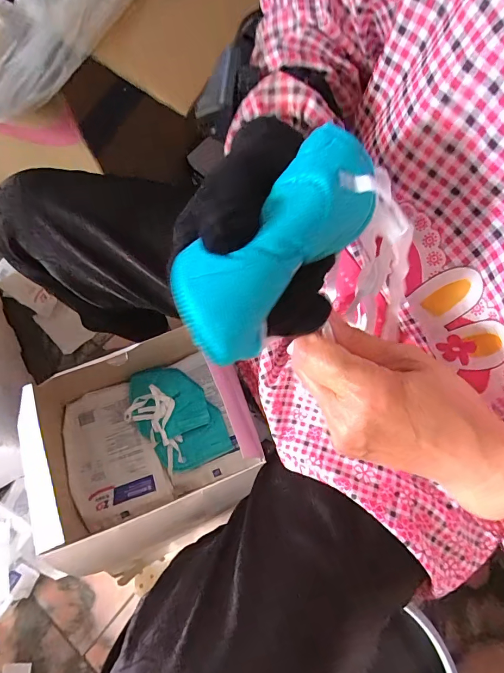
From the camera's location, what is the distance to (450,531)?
1.129ft

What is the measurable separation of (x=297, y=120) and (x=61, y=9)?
11.86 inches

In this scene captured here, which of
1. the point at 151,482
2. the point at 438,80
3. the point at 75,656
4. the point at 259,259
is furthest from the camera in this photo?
the point at 75,656

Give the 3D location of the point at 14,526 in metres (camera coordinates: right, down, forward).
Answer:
(-0.425, 0.339, 0.684)

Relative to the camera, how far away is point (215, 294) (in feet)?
0.551

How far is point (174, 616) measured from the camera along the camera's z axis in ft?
0.964

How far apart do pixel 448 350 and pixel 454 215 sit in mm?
93

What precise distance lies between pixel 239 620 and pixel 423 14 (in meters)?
0.410

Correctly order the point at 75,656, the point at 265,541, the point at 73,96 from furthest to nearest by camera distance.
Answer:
the point at 75,656 > the point at 73,96 > the point at 265,541

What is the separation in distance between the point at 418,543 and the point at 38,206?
0.468 metres

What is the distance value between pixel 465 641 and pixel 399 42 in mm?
861

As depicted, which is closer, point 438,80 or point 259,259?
point 259,259

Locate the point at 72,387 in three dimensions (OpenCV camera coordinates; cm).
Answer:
(-27.2, 7.8, 57.9)

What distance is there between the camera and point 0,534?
2.225 feet

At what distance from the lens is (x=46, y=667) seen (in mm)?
658

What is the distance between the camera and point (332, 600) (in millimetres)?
305

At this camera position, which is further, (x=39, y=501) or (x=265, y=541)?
(x=39, y=501)

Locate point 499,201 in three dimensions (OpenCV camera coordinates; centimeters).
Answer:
(13.7, -7.5, 21.3)

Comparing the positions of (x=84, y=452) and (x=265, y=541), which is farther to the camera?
(x=84, y=452)

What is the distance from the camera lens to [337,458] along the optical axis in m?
0.361

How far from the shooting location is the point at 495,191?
0.212 meters

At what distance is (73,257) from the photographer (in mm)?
404

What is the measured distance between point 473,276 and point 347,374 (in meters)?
0.116
